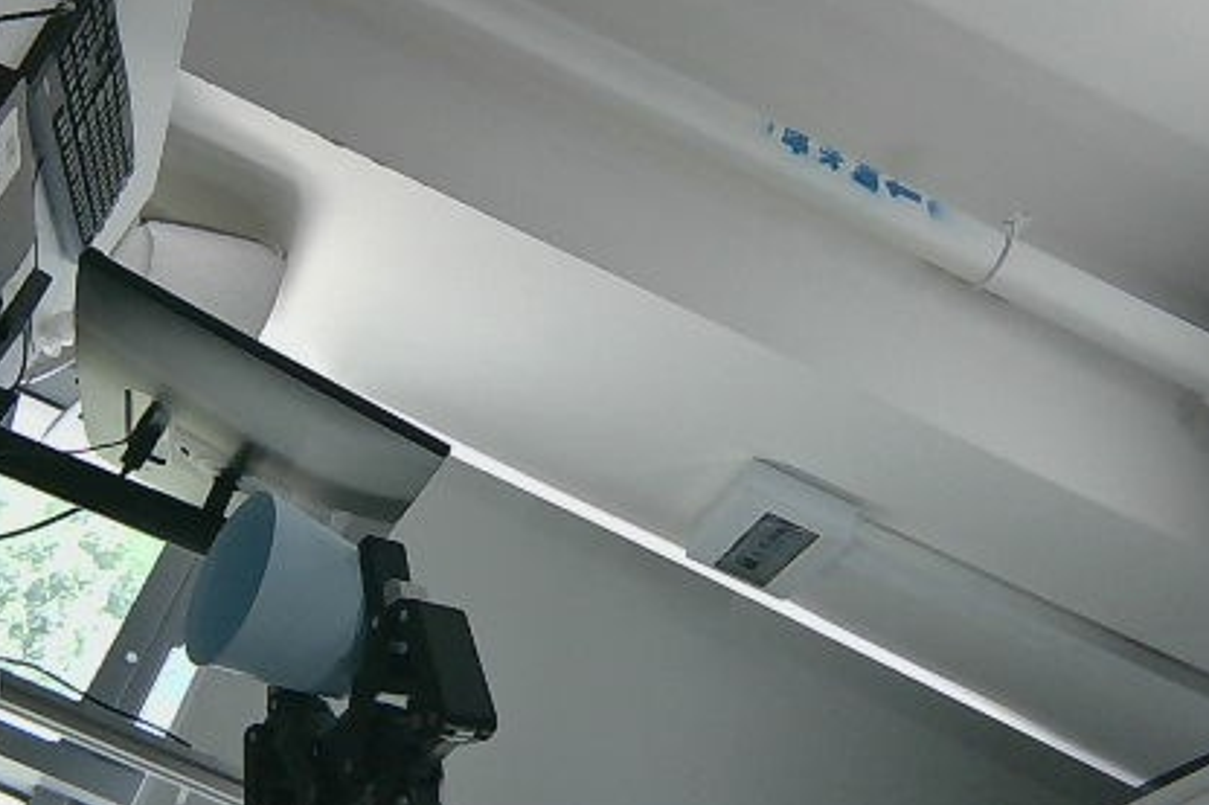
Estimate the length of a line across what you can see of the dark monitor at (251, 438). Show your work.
Physical size ≈ 31.1 cm
Endpoints: (75, 342), (397, 518)
Size in pixels = √((397 - 75)² + (518 - 342)²) = 367 px
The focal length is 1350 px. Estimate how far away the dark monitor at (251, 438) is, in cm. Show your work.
Depth = focal length · physical size / size in pixels = 1350 · 31.1 / 367 = 114.4 cm
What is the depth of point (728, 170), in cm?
260.5
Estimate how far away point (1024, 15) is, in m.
2.599
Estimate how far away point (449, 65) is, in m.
2.537
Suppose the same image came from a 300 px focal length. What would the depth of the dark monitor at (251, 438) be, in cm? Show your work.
Depth = focal length · physical size / size in pixels = 300 · 31.1 / 367 = 25.4 cm
